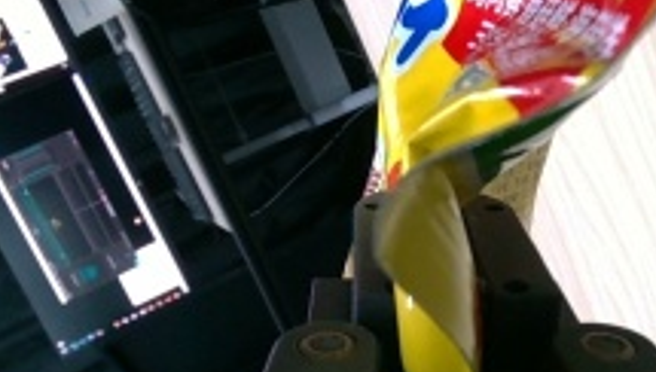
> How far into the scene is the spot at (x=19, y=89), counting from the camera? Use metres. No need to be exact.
1.6 m.
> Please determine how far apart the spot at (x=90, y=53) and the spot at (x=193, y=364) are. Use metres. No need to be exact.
0.8 m.
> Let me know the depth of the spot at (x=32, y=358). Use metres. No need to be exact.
1.9 m.
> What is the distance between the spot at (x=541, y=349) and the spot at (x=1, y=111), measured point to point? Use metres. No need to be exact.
1.7 m.
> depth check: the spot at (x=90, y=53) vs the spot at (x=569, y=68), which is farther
The spot at (x=90, y=53).
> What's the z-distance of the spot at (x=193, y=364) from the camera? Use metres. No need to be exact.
1.8 m.
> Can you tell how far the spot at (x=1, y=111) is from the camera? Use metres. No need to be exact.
1.6 m.
